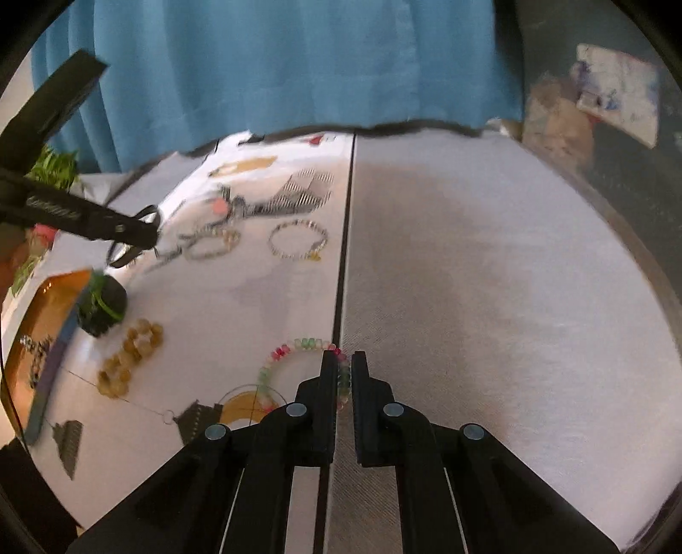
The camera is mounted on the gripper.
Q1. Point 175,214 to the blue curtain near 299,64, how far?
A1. 0.333 meters.

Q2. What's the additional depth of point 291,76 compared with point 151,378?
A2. 0.206 meters.

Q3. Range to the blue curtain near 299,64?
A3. 0.334 meters.

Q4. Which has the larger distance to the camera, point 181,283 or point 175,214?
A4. Point 175,214.

